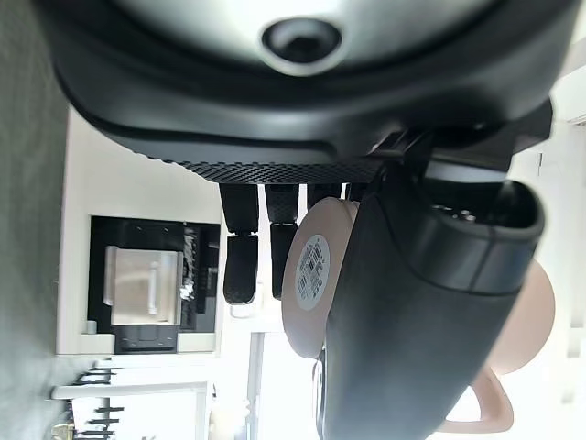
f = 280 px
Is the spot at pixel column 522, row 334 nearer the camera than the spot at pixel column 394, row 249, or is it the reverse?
spot at pixel column 394, row 249

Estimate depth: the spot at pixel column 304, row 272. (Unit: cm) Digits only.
13

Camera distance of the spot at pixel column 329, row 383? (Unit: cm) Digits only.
8

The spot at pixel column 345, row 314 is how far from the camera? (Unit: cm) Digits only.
8

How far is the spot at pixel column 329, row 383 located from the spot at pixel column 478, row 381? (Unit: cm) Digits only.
5

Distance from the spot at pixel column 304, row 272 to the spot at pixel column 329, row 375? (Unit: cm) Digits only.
5

